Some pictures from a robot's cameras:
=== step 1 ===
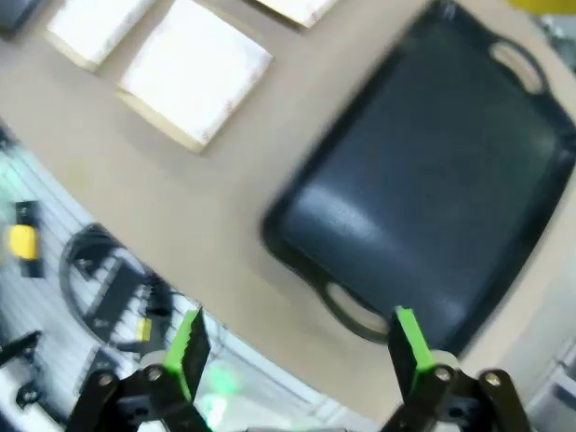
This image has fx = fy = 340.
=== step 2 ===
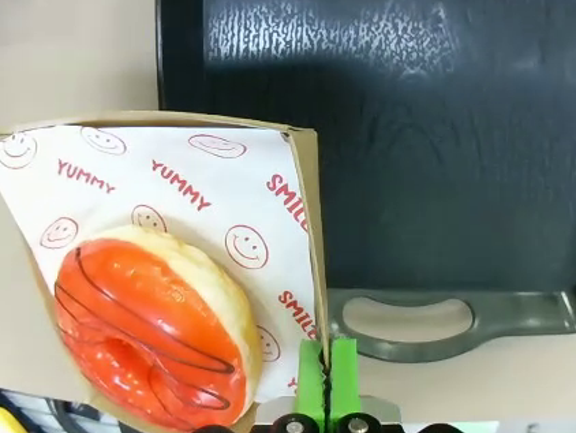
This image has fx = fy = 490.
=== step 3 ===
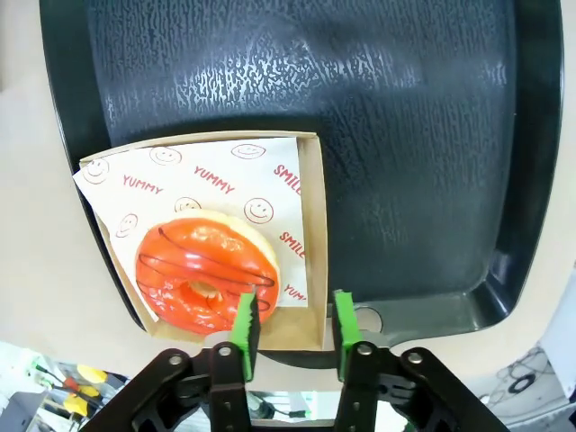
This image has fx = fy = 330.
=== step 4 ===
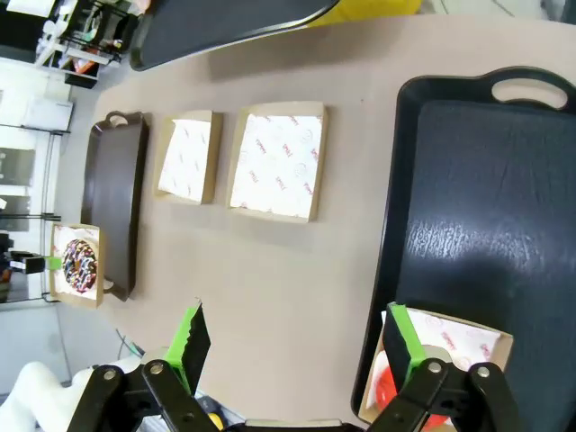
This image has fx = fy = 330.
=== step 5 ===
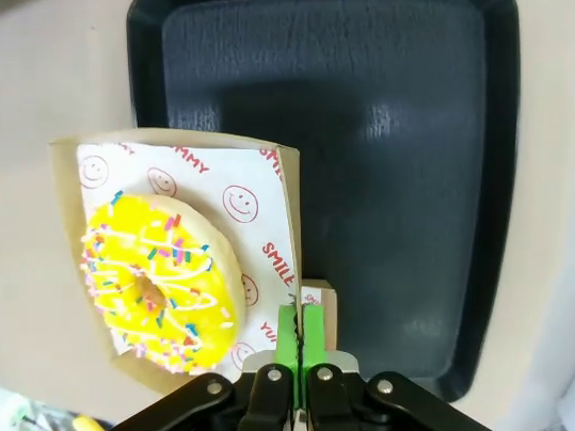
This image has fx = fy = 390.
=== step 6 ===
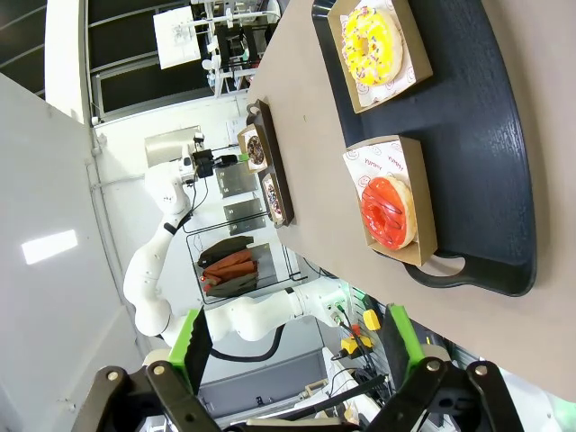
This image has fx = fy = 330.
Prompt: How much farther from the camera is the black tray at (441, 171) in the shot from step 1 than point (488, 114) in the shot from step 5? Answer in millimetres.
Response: 97mm

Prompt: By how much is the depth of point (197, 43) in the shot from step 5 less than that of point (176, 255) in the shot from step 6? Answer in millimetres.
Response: 4085mm

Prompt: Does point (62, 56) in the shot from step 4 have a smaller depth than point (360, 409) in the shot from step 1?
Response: No

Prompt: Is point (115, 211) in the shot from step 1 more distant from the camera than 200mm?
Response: Yes

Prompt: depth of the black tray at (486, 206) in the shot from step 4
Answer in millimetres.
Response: Around 285mm

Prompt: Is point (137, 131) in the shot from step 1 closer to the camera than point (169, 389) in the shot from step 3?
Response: No

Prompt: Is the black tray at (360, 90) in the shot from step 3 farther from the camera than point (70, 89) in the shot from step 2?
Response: No

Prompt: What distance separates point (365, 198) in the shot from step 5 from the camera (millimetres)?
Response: Around 300mm

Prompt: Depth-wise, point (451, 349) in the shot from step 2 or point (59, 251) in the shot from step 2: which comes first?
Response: Point (59, 251) in the shot from step 2

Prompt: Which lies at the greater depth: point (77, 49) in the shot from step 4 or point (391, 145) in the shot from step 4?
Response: Point (77, 49) in the shot from step 4

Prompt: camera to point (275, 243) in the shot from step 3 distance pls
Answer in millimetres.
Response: Around 182mm

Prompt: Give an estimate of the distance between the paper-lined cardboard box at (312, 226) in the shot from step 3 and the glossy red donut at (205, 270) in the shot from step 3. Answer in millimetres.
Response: Around 66mm

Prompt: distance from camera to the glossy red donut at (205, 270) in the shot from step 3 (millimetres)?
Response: Around 180mm

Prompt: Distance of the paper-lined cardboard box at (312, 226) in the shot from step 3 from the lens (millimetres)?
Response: Around 170mm

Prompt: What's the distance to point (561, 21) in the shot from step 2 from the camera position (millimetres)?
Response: Around 236mm

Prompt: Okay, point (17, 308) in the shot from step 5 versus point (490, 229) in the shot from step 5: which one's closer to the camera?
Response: Point (490, 229) in the shot from step 5

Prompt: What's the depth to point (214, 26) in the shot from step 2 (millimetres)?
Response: Around 254mm

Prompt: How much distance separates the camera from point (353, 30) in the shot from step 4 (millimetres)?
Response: Around 366mm

